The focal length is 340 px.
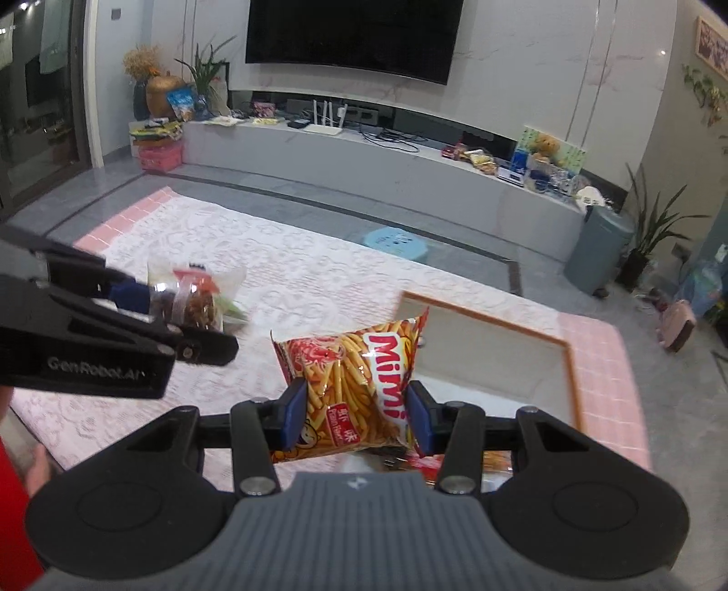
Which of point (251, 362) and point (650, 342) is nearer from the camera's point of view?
point (251, 362)

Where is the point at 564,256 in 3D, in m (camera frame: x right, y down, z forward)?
(1.104, -0.269, 1.596)

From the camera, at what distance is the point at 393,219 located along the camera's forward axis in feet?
5.545

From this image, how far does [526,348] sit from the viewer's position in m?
0.367

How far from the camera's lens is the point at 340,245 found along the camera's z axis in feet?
2.113

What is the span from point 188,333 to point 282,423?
6.4 centimetres

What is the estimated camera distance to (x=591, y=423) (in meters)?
0.398

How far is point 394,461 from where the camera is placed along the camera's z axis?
1.073 feet

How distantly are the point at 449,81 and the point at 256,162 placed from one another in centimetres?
121.1

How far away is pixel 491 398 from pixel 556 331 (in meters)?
0.235

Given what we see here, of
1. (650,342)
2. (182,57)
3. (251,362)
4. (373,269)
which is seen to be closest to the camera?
(251,362)

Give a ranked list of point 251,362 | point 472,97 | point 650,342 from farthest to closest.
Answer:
1. point 472,97
2. point 650,342
3. point 251,362

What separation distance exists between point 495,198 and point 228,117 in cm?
170.1

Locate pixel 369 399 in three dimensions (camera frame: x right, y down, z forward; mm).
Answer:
(4, 37, 134)

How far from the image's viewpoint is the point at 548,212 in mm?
1492

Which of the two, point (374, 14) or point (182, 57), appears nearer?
point (374, 14)

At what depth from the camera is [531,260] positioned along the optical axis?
1579 millimetres

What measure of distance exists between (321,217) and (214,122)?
1029 millimetres

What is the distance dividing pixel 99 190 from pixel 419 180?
6.807 feet

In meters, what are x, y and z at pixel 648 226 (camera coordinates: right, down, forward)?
(1.631, -0.453, 1.379)

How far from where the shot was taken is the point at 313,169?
1796mm

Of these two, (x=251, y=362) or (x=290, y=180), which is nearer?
(x=251, y=362)

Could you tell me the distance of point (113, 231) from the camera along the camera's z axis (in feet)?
1.963
